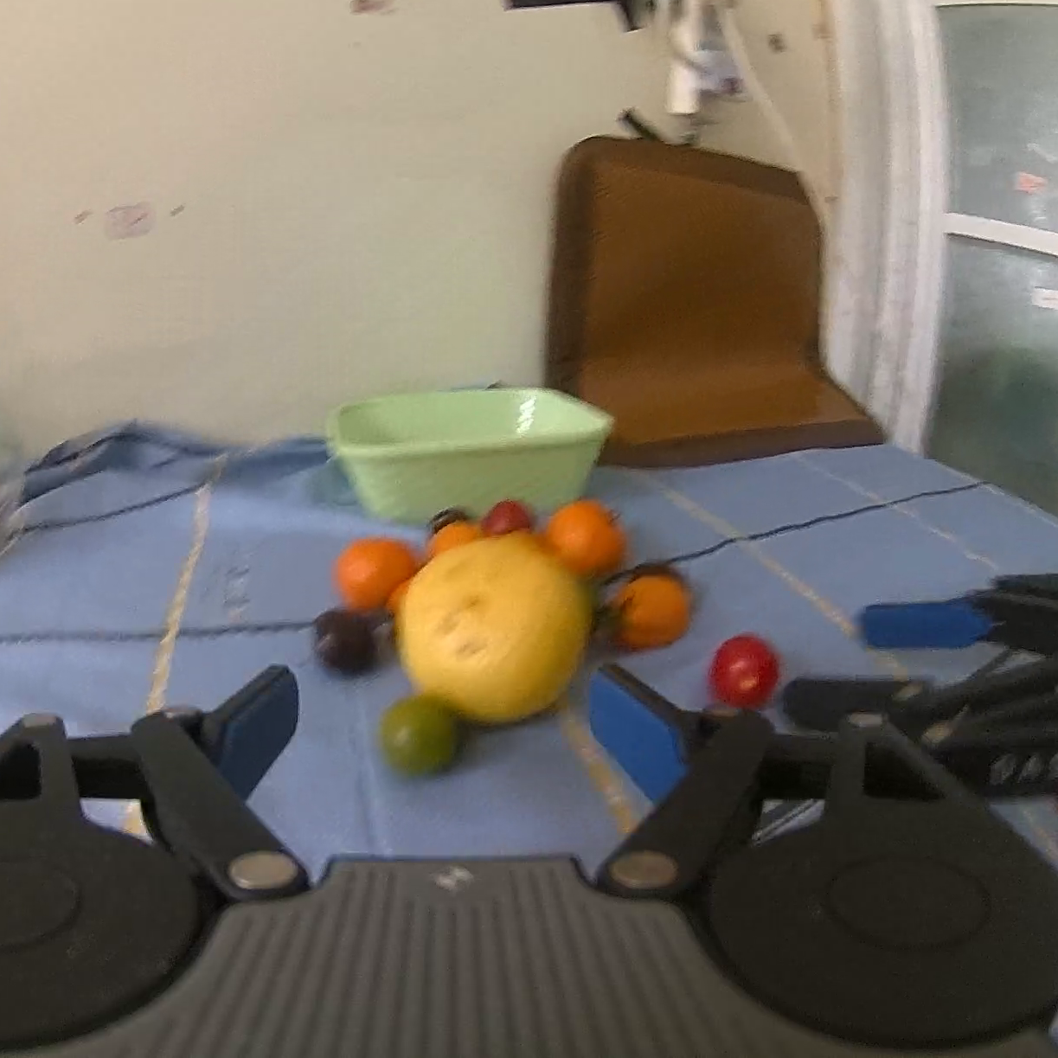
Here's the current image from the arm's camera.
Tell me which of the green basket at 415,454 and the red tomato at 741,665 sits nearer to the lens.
The red tomato, by the look of it.
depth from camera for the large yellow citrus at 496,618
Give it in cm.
The depth is 21.0 cm.
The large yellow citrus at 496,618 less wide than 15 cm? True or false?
True.
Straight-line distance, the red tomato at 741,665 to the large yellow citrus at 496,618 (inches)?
That's roughly 3.7 in.
